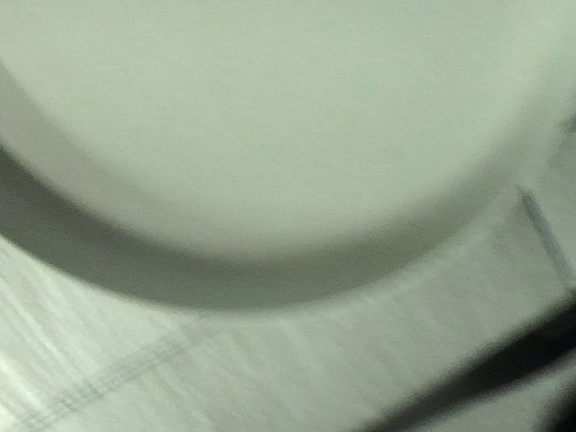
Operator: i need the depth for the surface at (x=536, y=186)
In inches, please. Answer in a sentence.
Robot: Looking through the camera, the surface at (x=536, y=186) is about 14.6 inches away.
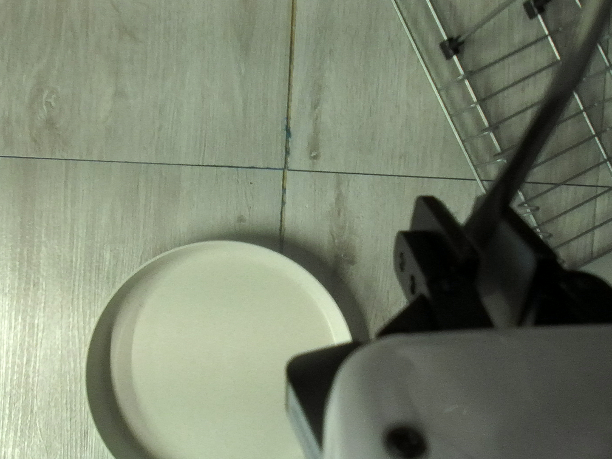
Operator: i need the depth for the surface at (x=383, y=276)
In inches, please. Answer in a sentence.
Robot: Looking through the camera, the surface at (x=383, y=276) is about 18.0 inches away.
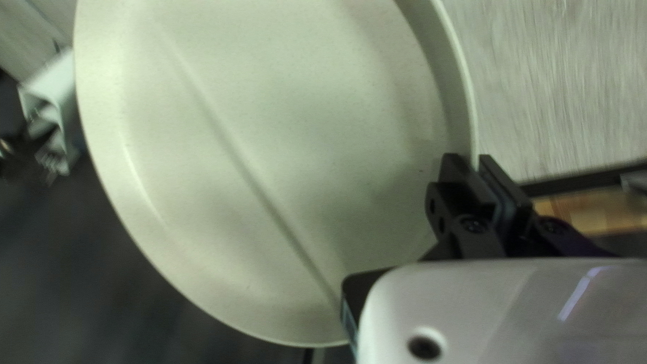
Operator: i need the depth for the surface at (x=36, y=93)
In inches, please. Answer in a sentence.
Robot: Looking through the camera, the surface at (x=36, y=93) is about 16.5 inches away.
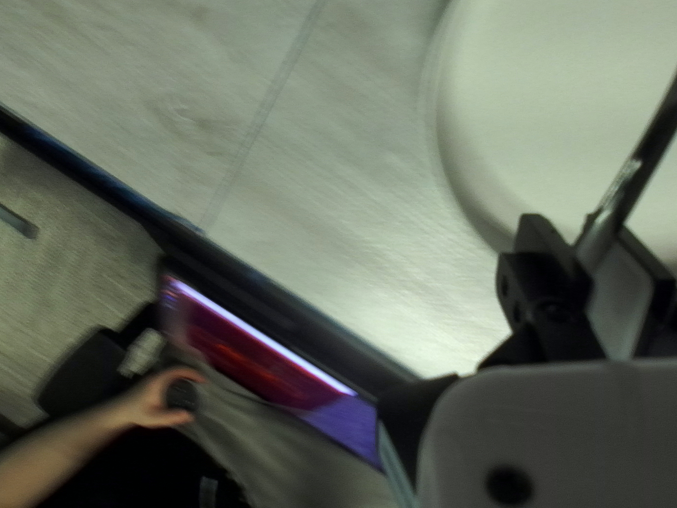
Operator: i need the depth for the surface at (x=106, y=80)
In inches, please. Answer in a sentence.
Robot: Looking through the camera, the surface at (x=106, y=80) is about 14.7 inches away.
